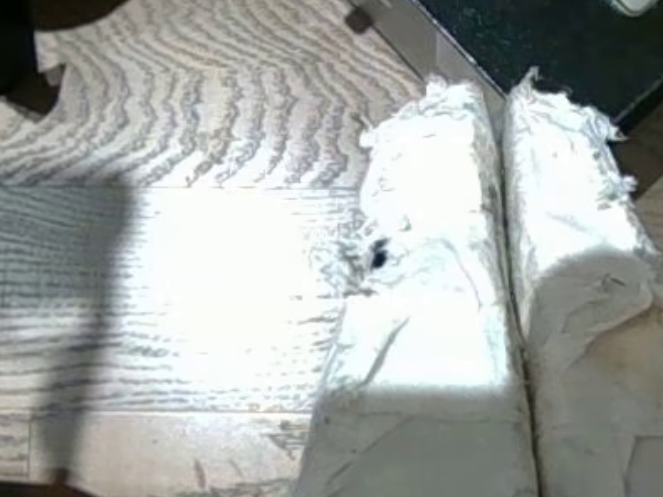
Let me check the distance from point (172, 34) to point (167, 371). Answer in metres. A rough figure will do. About 0.21 metres apart.
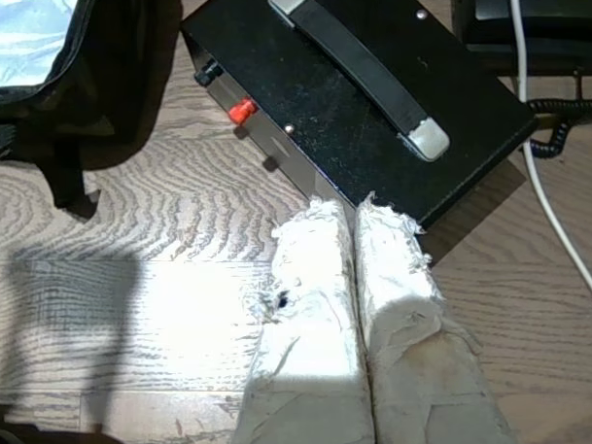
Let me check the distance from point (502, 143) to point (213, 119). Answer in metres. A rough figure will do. About 0.31 metres apart.
